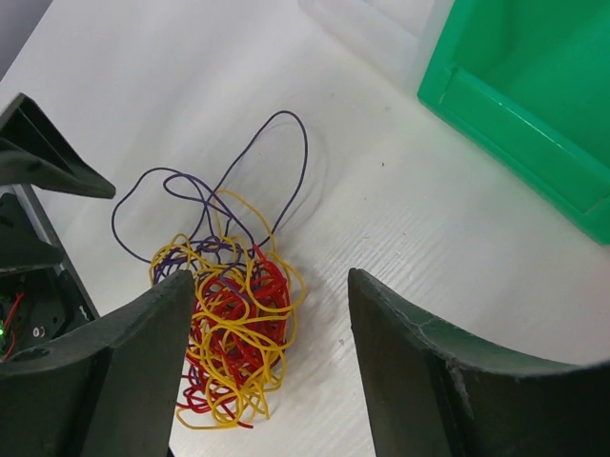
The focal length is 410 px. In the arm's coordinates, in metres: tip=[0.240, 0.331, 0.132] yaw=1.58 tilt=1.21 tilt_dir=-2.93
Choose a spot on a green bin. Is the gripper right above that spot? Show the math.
Green bin: pixel (551, 81)
Going straight down, the gripper lands at: (364, 304)
Error right in the image: about 0.116 m
Error up in the image: about 0.116 m
Image right, in the arm's axes = (cos(yaw), sin(yaw)) = (cos(1.58), sin(1.58)) = (-0.009, 1.000)
Image up, in the arm's axes = (-sin(yaw), cos(yaw)) = (-1.000, -0.009)
Move = error right * image right + error up * image up = 0.116 * (-0.009, 1.000) + 0.116 * (-1.000, -0.009) = (-0.117, 0.115) m
Goal = tip + move = (0.240, 0.331) + (-0.117, 0.115) = (0.123, 0.446) m
Distance to move = sqrt((-0.117)^2 + 0.115^2) = 0.164 m
Lined up (within 0.02 m)? 0.164 >= 0.02, so no
